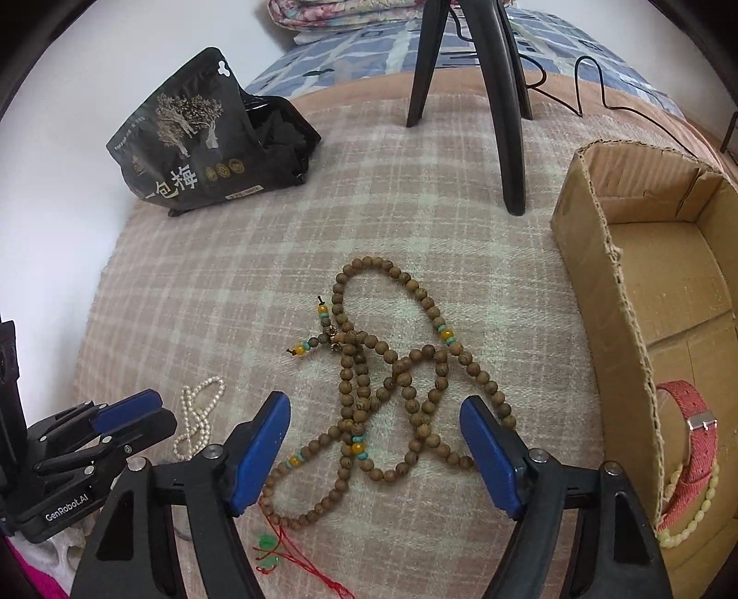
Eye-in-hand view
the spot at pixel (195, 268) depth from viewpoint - 8.8 in
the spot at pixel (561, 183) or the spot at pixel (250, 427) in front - The spot at pixel (250, 427)
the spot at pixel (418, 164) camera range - 7.4 in
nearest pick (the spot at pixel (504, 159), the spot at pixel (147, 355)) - The spot at pixel (504, 159)
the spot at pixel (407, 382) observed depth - 5.2 in
